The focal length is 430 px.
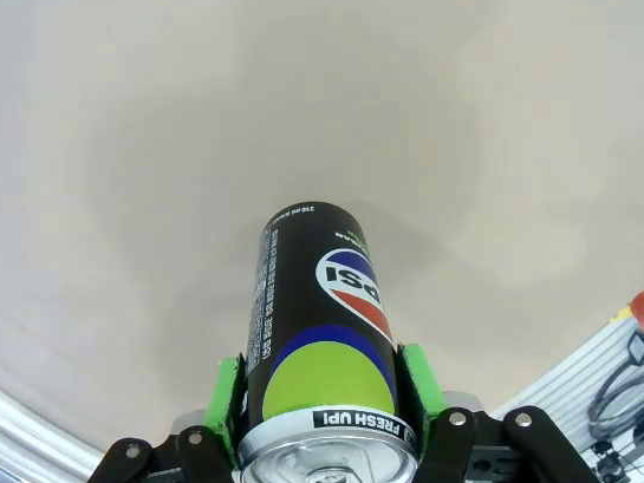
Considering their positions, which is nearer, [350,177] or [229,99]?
[229,99]

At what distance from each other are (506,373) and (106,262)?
329 mm

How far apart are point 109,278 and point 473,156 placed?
0.250 m

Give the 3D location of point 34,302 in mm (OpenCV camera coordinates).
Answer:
(-226, 47, 282)

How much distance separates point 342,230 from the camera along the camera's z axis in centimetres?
19.5

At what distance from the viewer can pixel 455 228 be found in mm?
260

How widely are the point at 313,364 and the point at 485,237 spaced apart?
7.21 inches

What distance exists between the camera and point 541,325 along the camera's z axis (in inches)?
12.10

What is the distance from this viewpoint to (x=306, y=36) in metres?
0.200

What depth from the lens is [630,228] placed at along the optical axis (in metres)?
0.264

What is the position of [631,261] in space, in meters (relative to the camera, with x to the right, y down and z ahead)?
(0.247, 0.014, 0.279)

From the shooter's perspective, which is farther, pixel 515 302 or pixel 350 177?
pixel 515 302

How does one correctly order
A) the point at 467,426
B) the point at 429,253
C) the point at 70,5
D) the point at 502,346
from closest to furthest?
the point at 467,426 → the point at 70,5 → the point at 429,253 → the point at 502,346

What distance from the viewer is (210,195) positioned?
24.4cm

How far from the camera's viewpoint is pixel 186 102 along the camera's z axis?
8.44 inches

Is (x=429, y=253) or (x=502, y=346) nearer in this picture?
(x=429, y=253)

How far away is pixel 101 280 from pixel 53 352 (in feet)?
0.355

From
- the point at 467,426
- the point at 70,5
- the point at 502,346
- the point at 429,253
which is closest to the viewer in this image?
the point at 467,426

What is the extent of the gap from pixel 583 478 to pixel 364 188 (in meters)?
0.194

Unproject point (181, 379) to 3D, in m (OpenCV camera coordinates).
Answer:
(-0.115, 0.113, 0.325)

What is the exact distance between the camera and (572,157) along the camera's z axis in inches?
9.27

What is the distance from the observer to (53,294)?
278mm

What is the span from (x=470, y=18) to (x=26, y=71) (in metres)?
0.251
